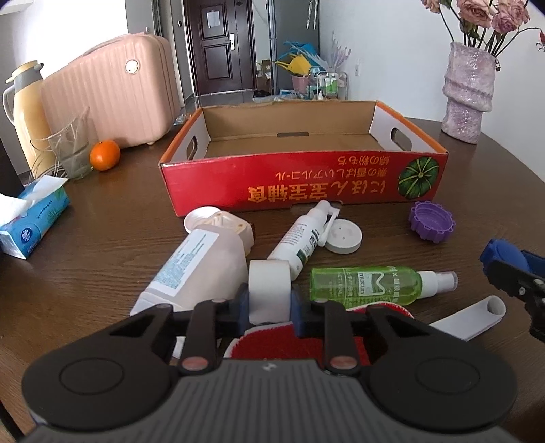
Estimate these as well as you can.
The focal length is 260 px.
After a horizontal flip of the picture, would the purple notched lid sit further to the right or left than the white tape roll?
left
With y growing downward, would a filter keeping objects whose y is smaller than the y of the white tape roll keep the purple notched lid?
yes
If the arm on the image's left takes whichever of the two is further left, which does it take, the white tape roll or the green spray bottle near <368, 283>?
the white tape roll
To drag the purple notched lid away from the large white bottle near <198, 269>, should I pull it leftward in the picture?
no
